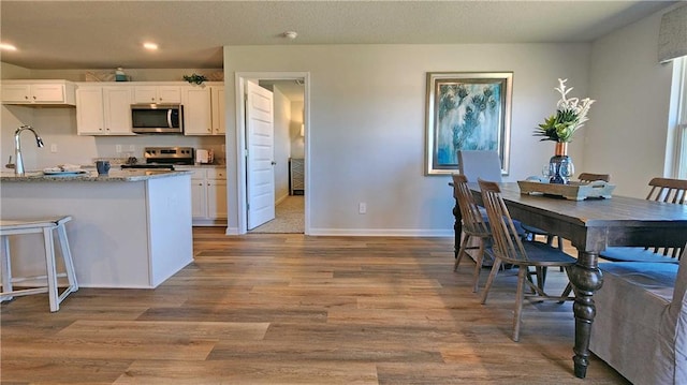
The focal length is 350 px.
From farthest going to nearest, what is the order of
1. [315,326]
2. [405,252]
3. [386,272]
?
[405,252] → [386,272] → [315,326]

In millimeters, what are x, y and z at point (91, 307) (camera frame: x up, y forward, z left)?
(-748, 2279, 1639)

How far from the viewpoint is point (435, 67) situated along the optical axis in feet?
13.7

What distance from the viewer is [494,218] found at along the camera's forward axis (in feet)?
6.64

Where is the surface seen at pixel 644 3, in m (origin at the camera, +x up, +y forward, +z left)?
(1.62, 3.00, -2.58)

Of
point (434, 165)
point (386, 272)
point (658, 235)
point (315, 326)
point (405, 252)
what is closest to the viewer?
point (658, 235)

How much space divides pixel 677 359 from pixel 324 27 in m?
3.54

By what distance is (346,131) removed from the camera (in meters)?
4.27

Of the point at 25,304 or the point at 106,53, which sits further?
the point at 106,53

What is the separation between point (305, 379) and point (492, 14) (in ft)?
11.1

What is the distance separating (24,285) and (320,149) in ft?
9.68

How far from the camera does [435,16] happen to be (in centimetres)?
329

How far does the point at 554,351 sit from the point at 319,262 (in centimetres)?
199

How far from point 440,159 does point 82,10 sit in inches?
153

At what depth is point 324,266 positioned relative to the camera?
10.3ft

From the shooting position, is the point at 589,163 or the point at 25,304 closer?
the point at 25,304

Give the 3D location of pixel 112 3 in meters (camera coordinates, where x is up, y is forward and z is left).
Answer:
(1.63, 3.01, 1.99)

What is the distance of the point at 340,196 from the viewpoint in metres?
4.37

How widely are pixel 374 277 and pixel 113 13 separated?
3.34 meters

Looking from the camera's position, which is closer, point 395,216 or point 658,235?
point 658,235

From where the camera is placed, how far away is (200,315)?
2176mm

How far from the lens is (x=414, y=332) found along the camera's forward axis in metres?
1.97

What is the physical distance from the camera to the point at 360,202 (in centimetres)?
437
